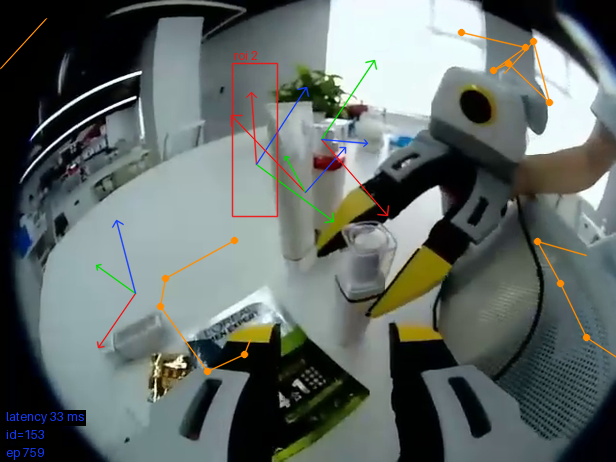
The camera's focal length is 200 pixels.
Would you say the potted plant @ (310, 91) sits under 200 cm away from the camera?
yes
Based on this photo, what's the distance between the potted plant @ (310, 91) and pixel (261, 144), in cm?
about 33.2 cm
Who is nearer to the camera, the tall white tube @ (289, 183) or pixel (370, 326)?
the tall white tube @ (289, 183)
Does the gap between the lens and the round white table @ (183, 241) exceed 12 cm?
yes
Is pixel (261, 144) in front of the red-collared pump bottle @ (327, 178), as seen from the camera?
no
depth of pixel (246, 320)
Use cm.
about 18.4 cm
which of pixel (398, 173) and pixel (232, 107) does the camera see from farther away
pixel (232, 107)
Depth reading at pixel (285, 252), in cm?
about 21.7 cm
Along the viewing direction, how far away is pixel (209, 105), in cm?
about 225.7 cm
